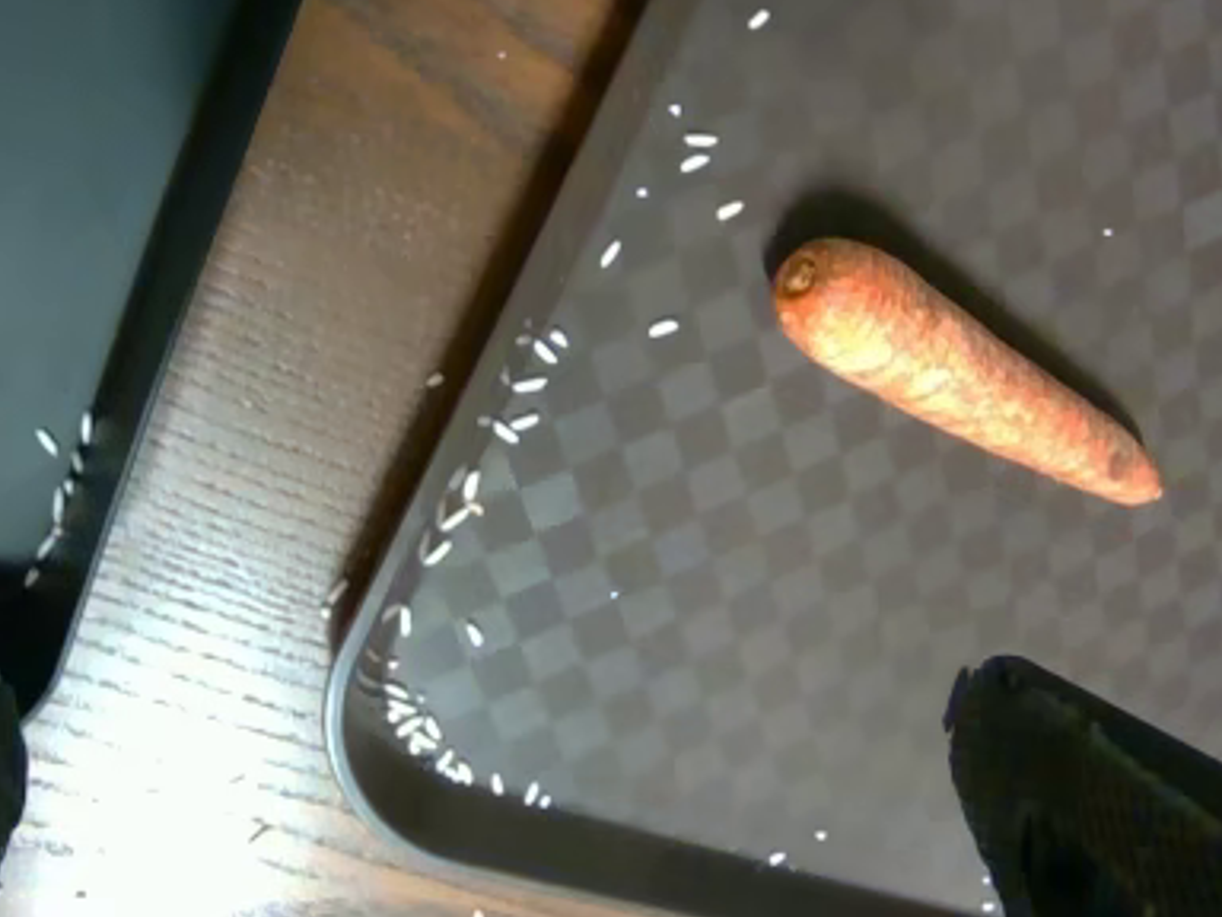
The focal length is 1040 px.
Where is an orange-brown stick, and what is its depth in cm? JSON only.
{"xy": [876, 329], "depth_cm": 21.2}
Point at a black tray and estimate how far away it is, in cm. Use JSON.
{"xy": [42, 62], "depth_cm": 18.7}
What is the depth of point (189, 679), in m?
0.229
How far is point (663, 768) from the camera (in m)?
0.262
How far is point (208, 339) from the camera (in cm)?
21.0
